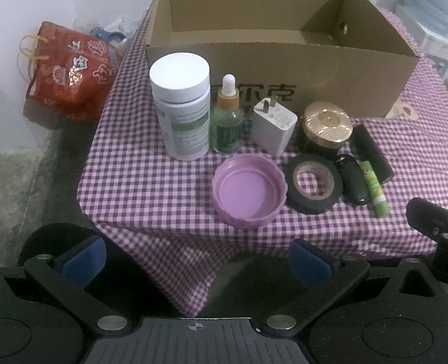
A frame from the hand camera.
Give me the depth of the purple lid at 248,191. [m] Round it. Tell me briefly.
In this image, the depth of the purple lid at 248,191 is roughly 0.28 metres.
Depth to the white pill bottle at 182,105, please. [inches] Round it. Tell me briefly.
The camera is separated from the white pill bottle at 182,105 by 9 inches.
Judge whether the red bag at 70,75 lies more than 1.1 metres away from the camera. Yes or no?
No.
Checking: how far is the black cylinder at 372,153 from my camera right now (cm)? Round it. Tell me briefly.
The range from the camera to the black cylinder at 372,153 is 29 centimetres.
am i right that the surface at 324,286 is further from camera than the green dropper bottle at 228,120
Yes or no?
No.
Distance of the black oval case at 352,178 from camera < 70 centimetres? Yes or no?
Yes.
